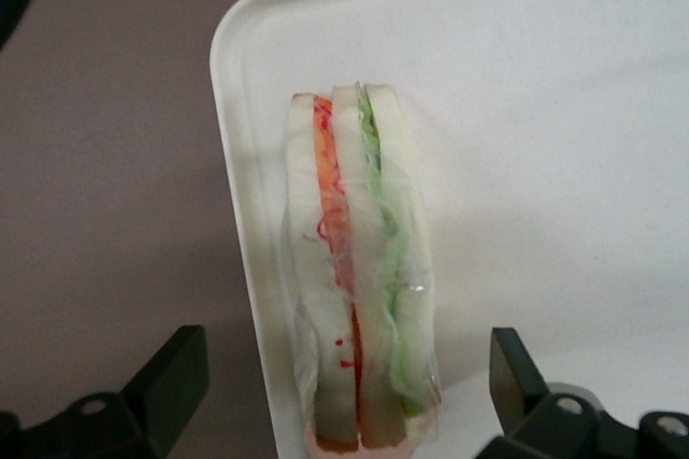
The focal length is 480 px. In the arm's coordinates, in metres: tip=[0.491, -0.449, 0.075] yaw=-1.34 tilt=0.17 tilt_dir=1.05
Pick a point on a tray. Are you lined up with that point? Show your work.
Tray: at (584, 124)
Spot straight below the gripper: (357, 325)
Error right in the picture ≈ 0.093 m
Error up in the picture ≈ 0.074 m
Picture right, in the arm's axes = (cos(yaw), sin(yaw)) = (cos(-1.34), sin(-1.34)) = (0.229, -0.973)
Picture up, in the arm's axes = (-sin(yaw), cos(yaw)) = (0.973, 0.229)
Move = error right × picture right + error up × picture up = 0.093 × (0.229, -0.973) + 0.074 × (0.973, 0.229) = (0.093, -0.074) m
Goal = tip + move = (0.491, -0.449) + (0.093, -0.074) = (0.584, -0.523) m
Length of the move = √(0.093² + (-0.074)²) = 0.119 m
Lined up (within 0.02 m)? 0.119 ≥ 0.02, so no
